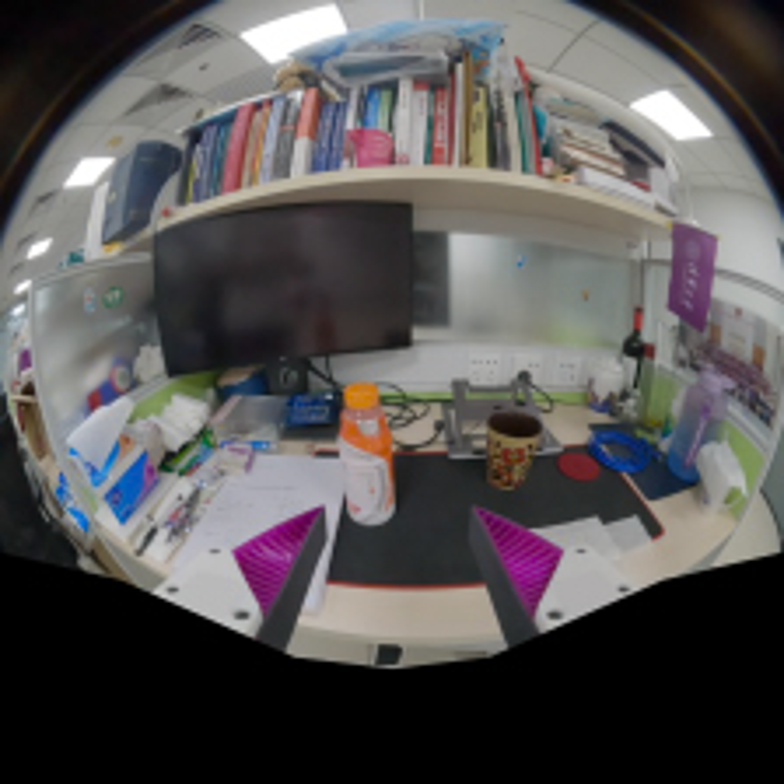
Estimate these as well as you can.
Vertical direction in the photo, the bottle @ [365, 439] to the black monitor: up.
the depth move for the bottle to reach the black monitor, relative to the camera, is farther
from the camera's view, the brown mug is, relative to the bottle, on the right.
